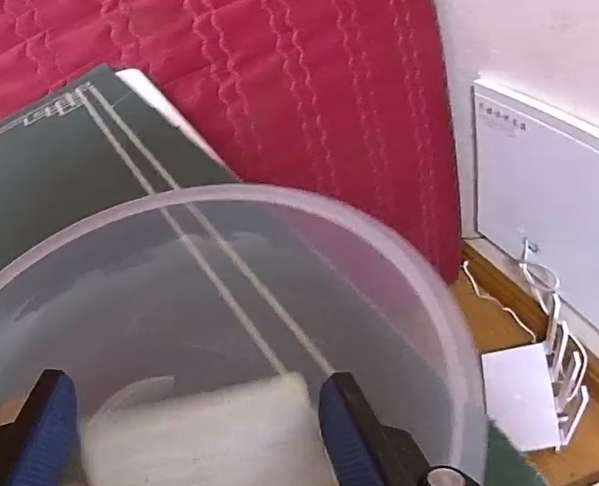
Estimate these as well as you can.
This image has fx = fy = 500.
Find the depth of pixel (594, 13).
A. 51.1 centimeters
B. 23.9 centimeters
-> A.
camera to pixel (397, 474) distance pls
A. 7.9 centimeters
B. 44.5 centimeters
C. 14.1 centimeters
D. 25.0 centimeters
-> A.
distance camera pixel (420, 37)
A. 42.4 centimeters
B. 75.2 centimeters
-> B.
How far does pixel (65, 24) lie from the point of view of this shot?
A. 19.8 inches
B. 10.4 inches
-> A.
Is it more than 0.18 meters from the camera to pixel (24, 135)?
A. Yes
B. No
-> A.
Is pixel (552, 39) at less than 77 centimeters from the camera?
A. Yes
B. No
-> A.
